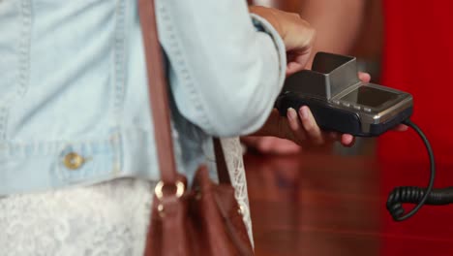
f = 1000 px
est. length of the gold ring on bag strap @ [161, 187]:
4 cm.
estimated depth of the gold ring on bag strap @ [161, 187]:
123 cm.
